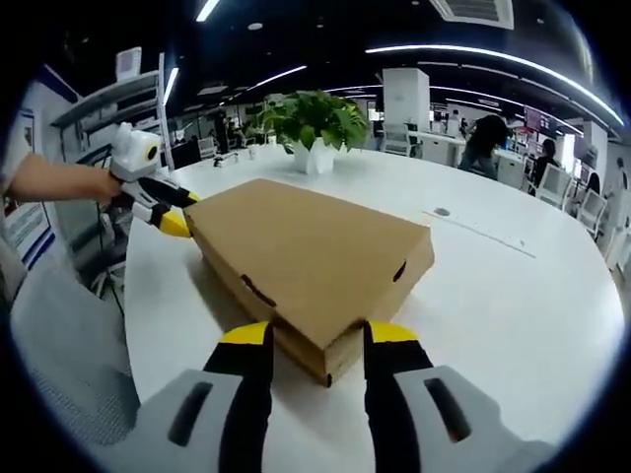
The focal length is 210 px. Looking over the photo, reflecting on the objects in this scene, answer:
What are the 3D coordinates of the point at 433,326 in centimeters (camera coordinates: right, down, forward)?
(12.6, 10.1, 18.1)

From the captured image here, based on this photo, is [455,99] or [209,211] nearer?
[209,211]

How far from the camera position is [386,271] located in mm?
132

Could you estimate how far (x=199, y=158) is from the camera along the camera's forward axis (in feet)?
7.999

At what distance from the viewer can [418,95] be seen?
3890 millimetres

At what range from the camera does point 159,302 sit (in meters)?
0.225

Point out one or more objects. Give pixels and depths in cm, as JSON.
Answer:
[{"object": "shoe box", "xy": [311, 256], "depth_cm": 14.9}]

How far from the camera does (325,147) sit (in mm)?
665

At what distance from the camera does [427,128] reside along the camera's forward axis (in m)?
4.539

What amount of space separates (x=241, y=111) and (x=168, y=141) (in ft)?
17.105

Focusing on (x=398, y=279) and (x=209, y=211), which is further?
(x=209, y=211)

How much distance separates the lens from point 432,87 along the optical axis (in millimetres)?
4305

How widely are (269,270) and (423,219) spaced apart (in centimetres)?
35.5

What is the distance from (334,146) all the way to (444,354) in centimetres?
62.3

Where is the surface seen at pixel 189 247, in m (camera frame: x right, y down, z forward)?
(-0.242, 0.028, 0.345)

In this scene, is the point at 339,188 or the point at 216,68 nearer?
the point at 339,188

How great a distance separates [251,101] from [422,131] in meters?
5.283

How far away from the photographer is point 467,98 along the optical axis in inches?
153.66
